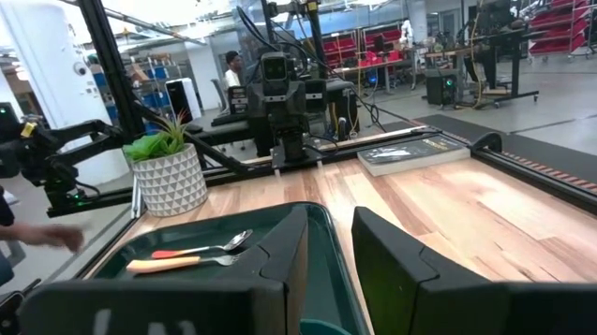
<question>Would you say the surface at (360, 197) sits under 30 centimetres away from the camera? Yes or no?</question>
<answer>No.</answer>
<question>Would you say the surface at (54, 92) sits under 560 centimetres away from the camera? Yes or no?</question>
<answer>Yes.</answer>
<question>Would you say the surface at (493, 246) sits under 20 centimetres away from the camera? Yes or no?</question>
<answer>No.</answer>
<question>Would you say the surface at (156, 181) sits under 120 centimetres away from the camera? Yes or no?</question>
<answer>Yes.</answer>
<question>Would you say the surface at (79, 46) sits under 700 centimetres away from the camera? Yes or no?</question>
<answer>Yes.</answer>
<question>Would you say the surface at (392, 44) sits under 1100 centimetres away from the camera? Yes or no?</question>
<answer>Yes.</answer>
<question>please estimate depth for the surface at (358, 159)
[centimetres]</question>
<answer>76.7 centimetres.</answer>
